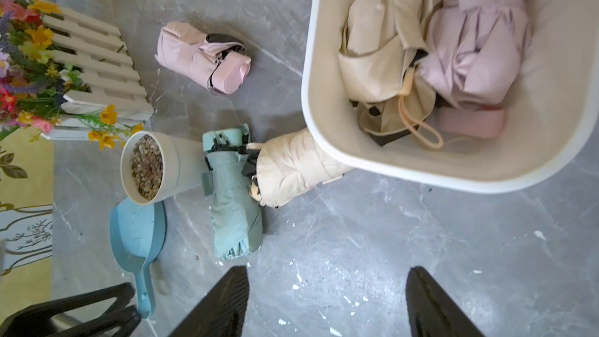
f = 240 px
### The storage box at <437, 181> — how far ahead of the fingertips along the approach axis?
approximately 5.7 cm

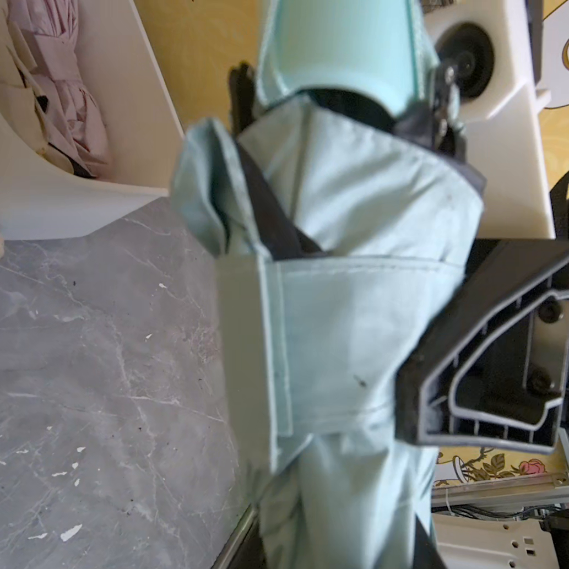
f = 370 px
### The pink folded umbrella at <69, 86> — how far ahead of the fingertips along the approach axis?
approximately 31.4 cm

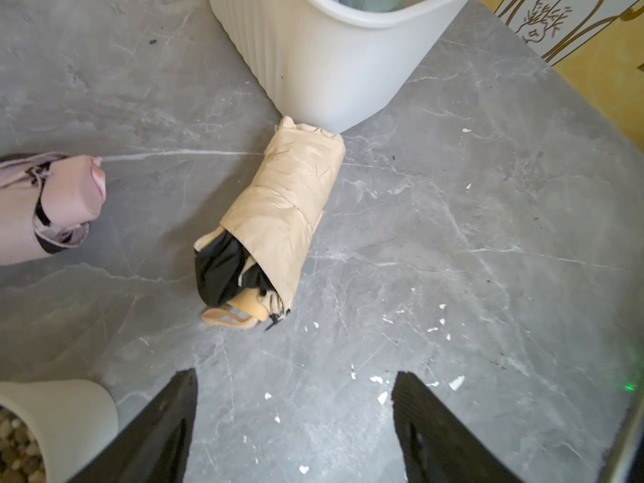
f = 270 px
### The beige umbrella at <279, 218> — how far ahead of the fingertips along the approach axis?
approximately 11.2 cm

